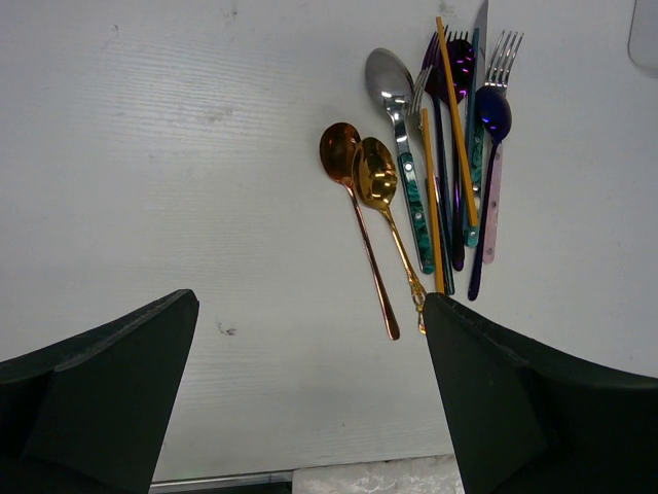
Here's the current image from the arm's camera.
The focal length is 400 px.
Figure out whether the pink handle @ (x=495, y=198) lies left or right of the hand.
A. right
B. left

A.

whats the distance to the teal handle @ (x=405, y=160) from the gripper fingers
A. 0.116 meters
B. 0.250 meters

B.

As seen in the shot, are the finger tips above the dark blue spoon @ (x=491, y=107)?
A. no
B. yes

A.

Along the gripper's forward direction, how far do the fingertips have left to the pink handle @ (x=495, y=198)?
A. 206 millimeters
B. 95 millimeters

A.

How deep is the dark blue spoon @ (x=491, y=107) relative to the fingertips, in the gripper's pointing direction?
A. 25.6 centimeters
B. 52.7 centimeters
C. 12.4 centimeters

A.

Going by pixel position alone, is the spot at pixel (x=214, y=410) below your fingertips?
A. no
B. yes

B.

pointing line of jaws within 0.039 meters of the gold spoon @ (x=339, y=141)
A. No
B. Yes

A.

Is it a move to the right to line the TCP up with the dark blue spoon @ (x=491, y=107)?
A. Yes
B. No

A.

